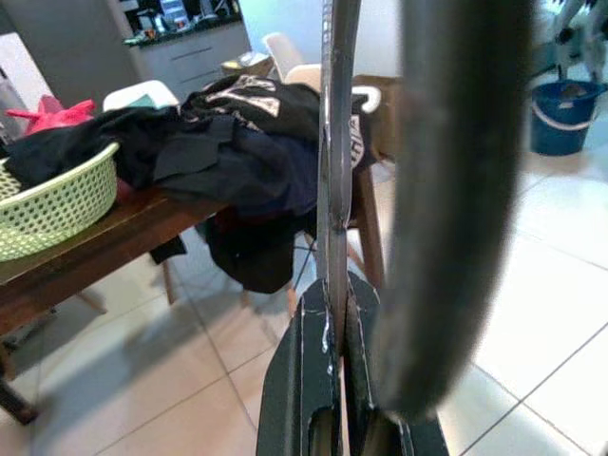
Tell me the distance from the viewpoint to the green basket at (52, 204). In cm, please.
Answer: 47.0
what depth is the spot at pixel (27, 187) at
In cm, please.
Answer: 58.3
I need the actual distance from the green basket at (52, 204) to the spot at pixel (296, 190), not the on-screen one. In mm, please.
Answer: 346
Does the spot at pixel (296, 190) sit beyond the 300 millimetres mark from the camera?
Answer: yes
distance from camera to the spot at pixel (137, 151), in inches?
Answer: 22.4
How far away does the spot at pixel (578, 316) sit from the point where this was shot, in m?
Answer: 0.978
